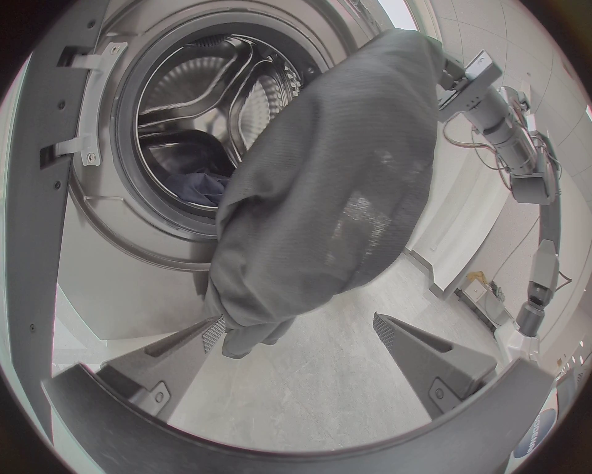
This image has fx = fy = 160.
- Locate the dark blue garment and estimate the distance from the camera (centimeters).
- <194, 185>, 25.1 cm
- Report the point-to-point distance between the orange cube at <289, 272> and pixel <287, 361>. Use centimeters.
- There isn't an orange cube in this view.
